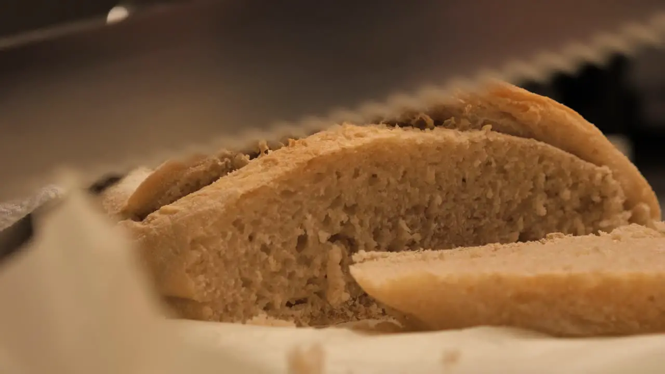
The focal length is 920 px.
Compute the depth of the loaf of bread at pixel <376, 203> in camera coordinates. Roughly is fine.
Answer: Approx. 25 centimeters.
